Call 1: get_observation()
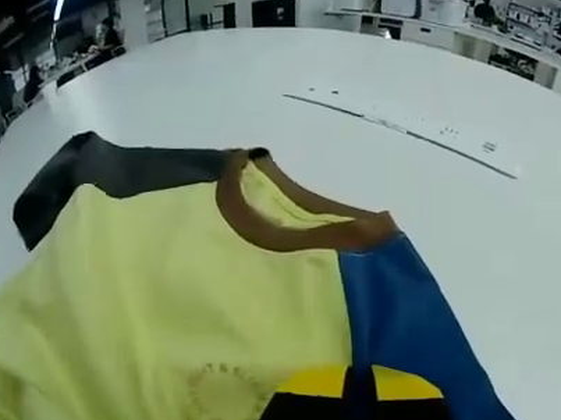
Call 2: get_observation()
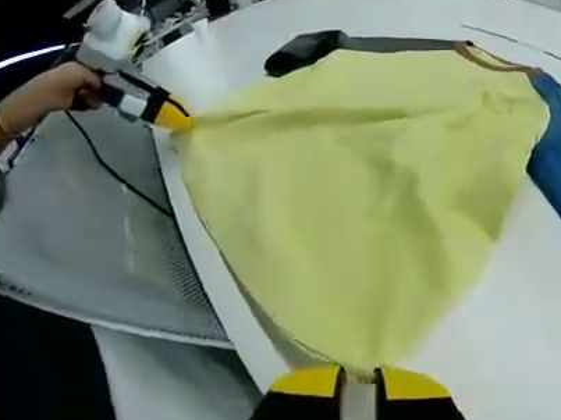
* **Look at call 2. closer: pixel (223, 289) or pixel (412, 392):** pixel (412, 392)
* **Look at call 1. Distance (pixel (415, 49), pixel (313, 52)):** 29.6 cm
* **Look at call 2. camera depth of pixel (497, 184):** 15.3 cm
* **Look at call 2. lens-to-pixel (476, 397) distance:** 9.5 cm
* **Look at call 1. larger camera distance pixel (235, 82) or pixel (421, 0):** pixel (421, 0)
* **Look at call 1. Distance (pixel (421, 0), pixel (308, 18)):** 97.2 cm
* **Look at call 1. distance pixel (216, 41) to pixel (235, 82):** 63.9 cm
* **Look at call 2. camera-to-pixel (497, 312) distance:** 11.7 cm
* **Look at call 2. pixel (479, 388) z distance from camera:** 9.7 cm
